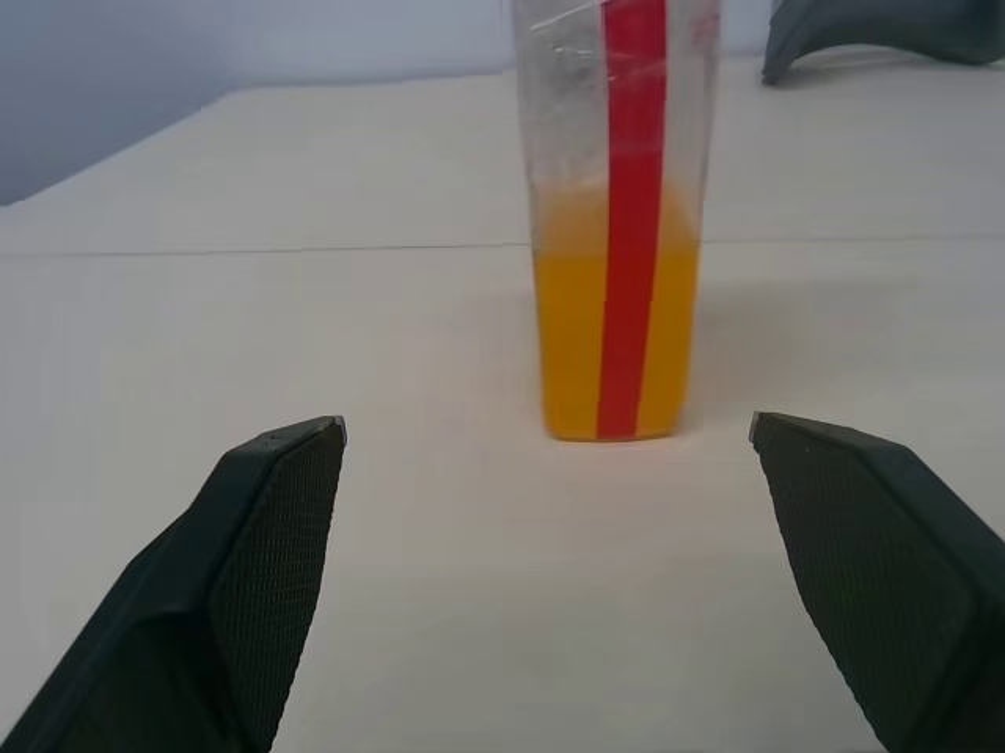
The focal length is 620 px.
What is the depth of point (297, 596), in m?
0.078
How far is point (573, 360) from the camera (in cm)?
16.9
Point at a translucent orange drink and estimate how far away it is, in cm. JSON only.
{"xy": [616, 71], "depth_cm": 13.1}
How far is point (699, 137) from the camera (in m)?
0.140
